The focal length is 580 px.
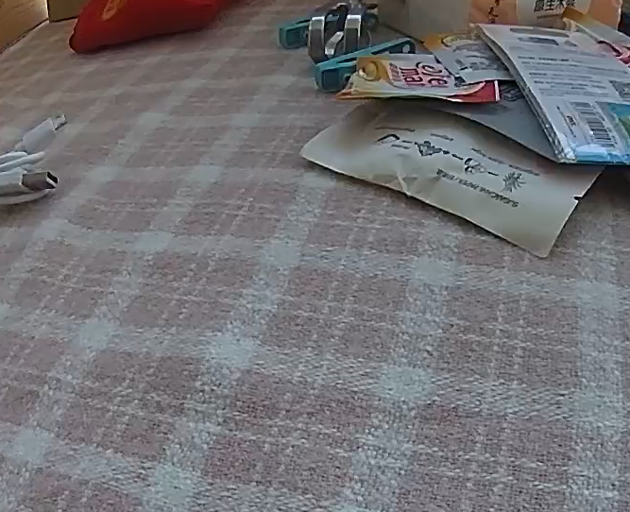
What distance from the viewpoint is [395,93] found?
0.672 ft

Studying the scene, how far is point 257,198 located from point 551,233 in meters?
0.10

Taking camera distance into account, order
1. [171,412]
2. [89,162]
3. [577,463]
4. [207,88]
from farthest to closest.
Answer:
[207,88]
[89,162]
[171,412]
[577,463]

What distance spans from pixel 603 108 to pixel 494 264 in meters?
0.08

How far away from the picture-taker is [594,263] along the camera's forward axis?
0.536ft

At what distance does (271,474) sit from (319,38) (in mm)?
205

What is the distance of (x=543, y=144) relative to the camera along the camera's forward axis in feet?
0.60

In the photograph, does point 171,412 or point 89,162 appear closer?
point 171,412

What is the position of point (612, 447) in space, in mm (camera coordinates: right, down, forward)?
(70, 43, 118)

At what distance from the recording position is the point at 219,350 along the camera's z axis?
0.16 m

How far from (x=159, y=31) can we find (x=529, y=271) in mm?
285

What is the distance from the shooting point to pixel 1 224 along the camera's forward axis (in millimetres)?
230

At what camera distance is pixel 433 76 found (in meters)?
0.21

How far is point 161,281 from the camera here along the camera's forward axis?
0.606ft

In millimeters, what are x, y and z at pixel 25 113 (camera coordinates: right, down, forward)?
(-177, -93, 316)

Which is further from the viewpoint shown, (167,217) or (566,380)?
(167,217)

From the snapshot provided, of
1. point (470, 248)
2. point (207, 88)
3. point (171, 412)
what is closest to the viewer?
point (171, 412)

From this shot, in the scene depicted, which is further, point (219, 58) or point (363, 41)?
point (219, 58)

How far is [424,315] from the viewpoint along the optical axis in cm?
15.7

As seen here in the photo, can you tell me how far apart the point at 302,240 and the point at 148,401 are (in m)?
0.07

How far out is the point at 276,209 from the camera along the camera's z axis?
20.3cm

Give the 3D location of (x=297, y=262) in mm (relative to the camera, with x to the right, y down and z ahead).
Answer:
(-6, 2, 182)

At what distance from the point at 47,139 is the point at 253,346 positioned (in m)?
0.19
